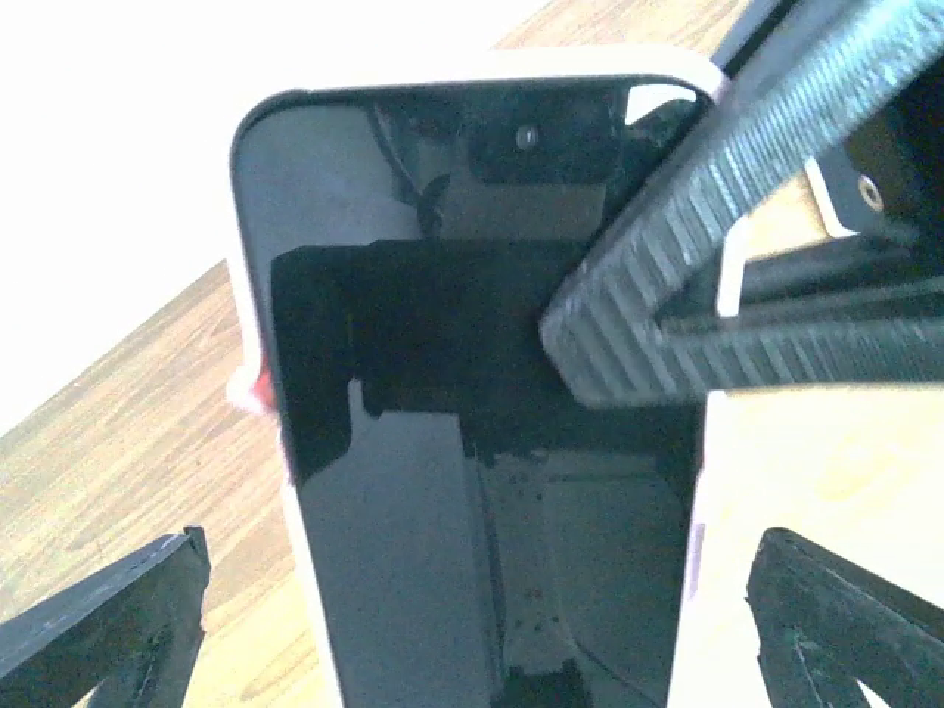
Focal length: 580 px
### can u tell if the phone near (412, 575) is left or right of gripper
Left, as far as I can tell.

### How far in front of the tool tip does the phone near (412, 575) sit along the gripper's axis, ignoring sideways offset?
Looks like 0.2 in.

